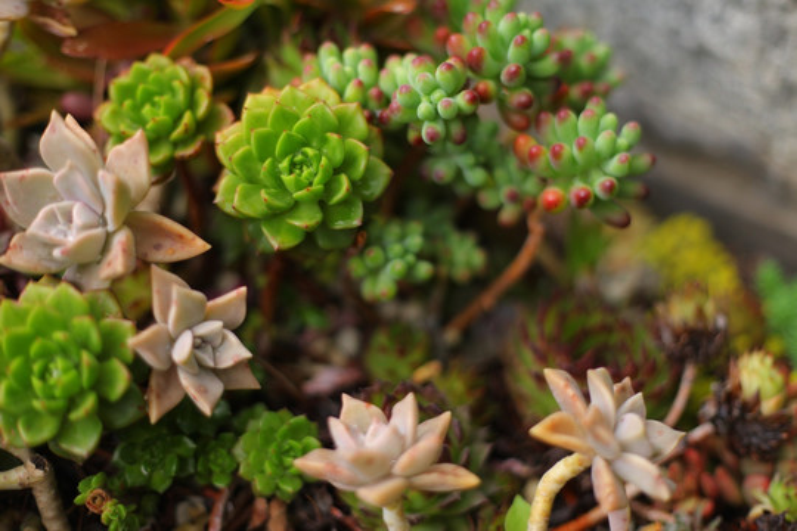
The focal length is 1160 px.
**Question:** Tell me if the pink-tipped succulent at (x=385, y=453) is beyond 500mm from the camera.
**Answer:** No.

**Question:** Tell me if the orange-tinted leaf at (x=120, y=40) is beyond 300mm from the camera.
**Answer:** Yes.

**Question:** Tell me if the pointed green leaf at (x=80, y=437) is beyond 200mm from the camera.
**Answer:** Yes.

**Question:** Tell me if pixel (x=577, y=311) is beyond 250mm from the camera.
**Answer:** Yes.

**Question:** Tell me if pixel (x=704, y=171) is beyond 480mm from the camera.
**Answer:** Yes.

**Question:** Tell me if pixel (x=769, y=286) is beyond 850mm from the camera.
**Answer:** No.

